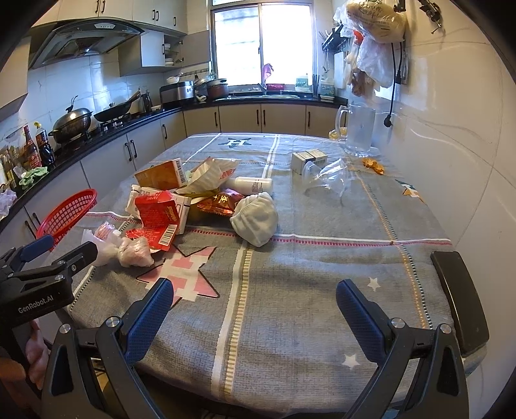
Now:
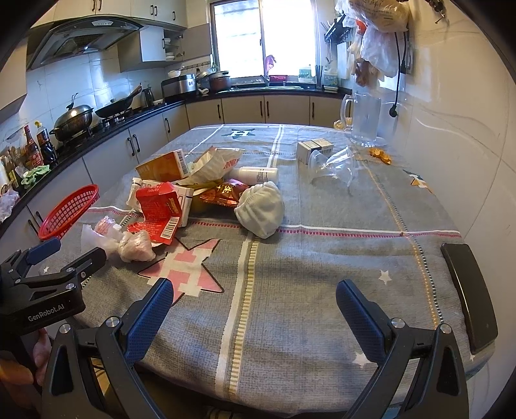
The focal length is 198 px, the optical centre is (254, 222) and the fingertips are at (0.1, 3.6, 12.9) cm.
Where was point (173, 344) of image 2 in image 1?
[170, 345]
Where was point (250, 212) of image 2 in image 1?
[245, 221]
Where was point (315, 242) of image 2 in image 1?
[307, 251]
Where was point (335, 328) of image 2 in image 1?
[326, 332]
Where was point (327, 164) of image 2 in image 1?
[321, 175]
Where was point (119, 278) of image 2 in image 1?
[117, 282]
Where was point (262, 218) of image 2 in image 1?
[256, 228]
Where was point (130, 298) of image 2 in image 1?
[128, 301]
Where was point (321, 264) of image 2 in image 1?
[312, 271]
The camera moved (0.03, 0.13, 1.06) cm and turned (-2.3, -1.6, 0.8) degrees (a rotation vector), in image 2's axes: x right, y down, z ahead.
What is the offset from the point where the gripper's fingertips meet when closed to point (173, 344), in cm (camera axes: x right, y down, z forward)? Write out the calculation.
In image 1: (170, 345)
Lens distortion: too large to triangulate
Estimated depth ≈ 13.0 cm
Right of the camera ≈ -6.7 cm
Down from the camera ≈ 10.0 cm
Offset = (right, down, depth) - fingertips = (-6.7, 10.0, 13.0) - (0.1, 3.6, 12.9) = (-6.8, 6.4, 0.1) cm
Would the fingertips close on that exact spot? no
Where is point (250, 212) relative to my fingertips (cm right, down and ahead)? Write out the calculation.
In image 1: (245, 221)
Lens distortion: small
With the camera's turn undone = (245, 221) rotated by (2.3, 1.6, -0.8) degrees = (250, 213)
Shift in y = 213 - 212 = 1 px, too small to triangulate
Estimated depth ≈ 20.9 cm
Right of the camera = (x - centre x) · depth / focal length = (250 - 254) · 20.9 / 198 = -0.4 cm
Down from the camera = (y - centre y) · depth / focal length = (212 - 222) · 20.9 / 198 = -1.1 cm
Offset = (right, down, depth) - fingertips = (-0.4, -1.1, 20.9) - (0.1, 3.6, 12.9) = (-0.5, -4.7, 8.0) cm
Would the fingertips close on that exact spot? no
